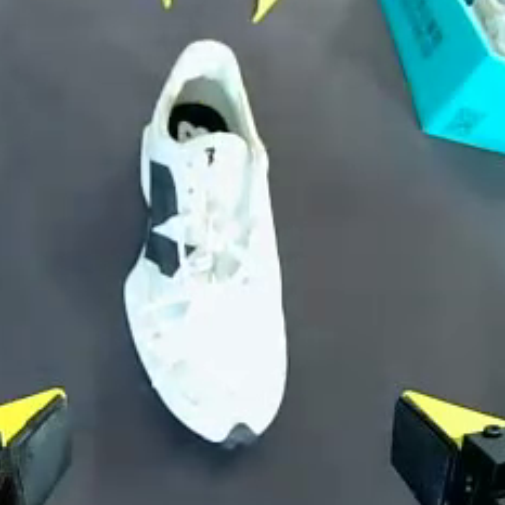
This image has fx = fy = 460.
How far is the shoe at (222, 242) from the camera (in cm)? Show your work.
Real size ≈ 9.2 cm
Opposite edges: (142, 249), (276, 239)
Size in pixels = √((276 - 142)² + (249 - 239)²) = 134 px
Distance = focal length · real size / size in pixels = 460 · 9.2 / 134 = 31.6 cm
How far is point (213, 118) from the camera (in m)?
0.369
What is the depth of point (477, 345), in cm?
39.2
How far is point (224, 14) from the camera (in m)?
0.529
